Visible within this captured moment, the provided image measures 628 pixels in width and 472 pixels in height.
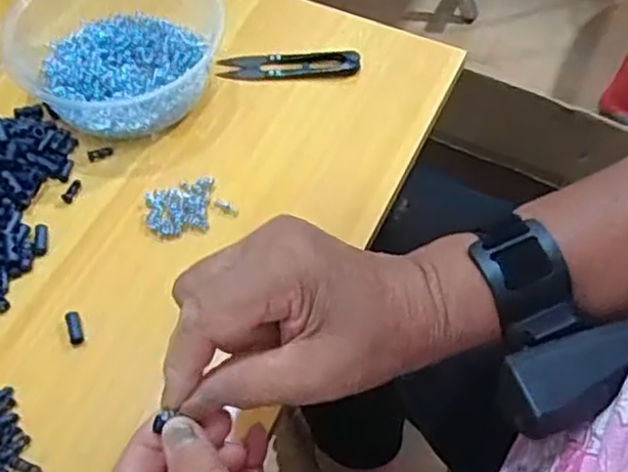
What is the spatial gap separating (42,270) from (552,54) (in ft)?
3.662

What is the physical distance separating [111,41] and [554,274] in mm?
361

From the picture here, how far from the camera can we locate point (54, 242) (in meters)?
0.448

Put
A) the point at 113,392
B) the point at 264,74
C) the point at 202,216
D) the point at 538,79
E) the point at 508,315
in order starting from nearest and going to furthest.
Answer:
the point at 508,315
the point at 113,392
the point at 202,216
the point at 264,74
the point at 538,79

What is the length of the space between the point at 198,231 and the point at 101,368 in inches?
4.03

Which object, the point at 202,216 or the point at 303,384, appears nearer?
the point at 303,384

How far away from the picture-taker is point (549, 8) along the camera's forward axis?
136.3 centimetres

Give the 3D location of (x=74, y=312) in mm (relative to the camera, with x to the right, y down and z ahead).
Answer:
(-138, 44, 414)

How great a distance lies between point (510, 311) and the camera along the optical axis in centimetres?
31.3

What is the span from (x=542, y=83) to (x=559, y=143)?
0.491 metres

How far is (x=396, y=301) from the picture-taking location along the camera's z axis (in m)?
0.297

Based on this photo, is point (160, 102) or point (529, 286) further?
point (160, 102)

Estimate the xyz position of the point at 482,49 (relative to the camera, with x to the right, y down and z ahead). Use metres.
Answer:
(0.309, -0.342, 1.299)

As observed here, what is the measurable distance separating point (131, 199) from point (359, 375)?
0.239m

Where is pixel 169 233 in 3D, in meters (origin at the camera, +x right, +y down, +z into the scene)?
(-0.090, -0.001, 0.448)

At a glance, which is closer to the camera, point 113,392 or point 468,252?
point 468,252

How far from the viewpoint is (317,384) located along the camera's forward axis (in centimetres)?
28.5

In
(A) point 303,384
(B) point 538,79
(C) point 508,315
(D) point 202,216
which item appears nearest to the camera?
(A) point 303,384

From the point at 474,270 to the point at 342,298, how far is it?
0.217ft

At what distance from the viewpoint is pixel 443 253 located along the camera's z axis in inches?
12.85

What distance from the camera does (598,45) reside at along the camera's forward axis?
133.2cm

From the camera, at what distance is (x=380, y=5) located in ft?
4.528

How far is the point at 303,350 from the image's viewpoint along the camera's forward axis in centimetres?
28.3
